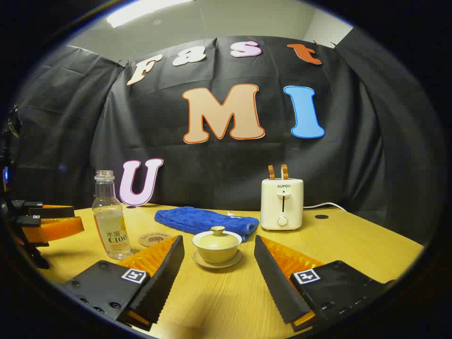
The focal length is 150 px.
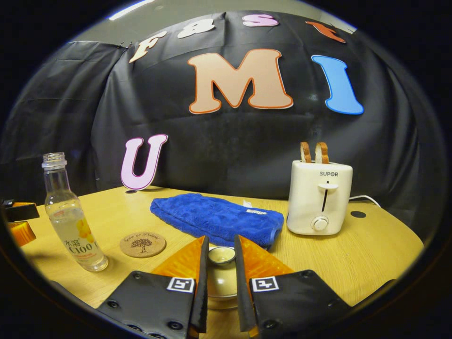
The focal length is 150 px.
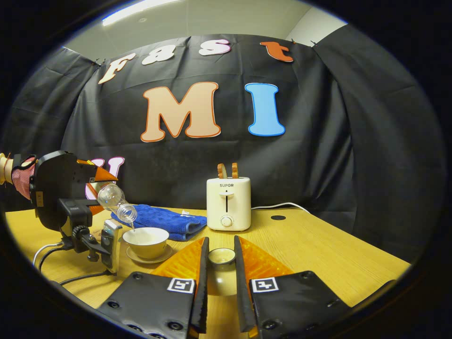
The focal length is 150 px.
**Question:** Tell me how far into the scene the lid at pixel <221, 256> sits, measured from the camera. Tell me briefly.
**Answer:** Looks like 110 mm.

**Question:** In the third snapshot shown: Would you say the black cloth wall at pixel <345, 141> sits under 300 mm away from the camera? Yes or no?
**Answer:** no

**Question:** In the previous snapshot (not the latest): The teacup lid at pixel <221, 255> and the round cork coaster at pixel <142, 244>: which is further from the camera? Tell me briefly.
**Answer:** The round cork coaster is the more distant one.

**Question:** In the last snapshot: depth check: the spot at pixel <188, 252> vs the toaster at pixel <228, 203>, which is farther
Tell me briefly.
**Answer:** It's the toaster at pixel <228, 203>.

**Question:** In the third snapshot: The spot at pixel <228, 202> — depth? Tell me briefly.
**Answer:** I'd say 409 mm.

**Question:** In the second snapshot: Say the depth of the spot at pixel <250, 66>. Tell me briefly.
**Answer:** About 458 mm.

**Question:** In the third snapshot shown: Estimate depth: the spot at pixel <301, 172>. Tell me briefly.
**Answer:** It's roughly 621 mm from the lens.

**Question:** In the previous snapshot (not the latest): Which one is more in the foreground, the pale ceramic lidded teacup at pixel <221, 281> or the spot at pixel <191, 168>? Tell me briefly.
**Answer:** It looks like the pale ceramic lidded teacup at pixel <221, 281> is nearer.

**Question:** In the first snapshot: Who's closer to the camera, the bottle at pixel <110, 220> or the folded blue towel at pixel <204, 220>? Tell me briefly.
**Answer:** Going with the bottle.

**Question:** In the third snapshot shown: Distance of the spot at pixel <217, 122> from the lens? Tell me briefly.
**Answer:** 664 mm from the camera.

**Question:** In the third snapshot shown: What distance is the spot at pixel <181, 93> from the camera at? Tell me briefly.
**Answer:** I'd say 658 mm.

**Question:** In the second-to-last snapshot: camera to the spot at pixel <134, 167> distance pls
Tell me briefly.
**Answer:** Looks like 717 mm.

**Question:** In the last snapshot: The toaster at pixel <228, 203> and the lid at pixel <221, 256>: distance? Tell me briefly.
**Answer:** It's about 300 mm.

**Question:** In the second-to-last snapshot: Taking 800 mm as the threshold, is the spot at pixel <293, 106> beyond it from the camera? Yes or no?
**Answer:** no

